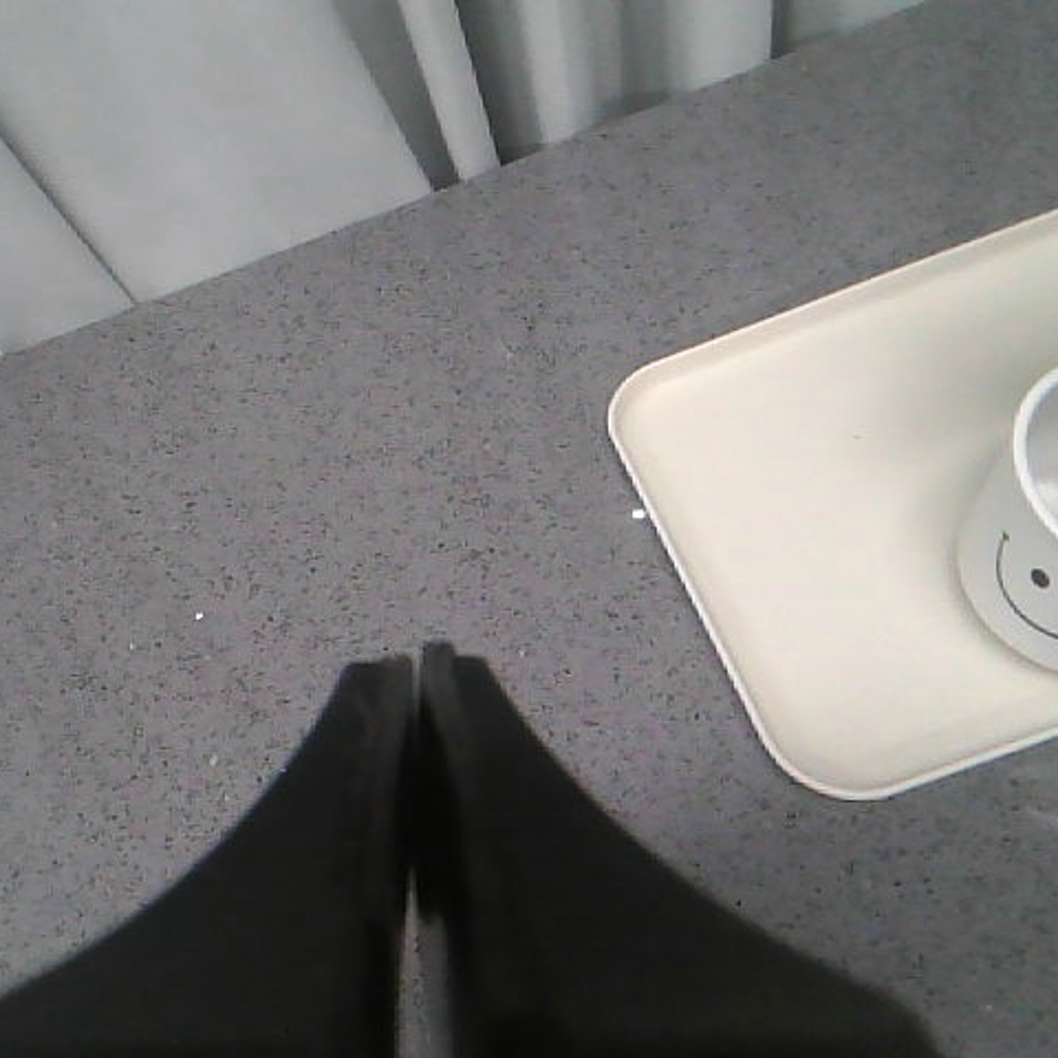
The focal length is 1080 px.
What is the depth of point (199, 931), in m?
0.07
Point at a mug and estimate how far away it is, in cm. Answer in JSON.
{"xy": [1037, 549], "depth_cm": 36.5}
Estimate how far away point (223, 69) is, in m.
0.55
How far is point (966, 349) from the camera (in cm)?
49.3
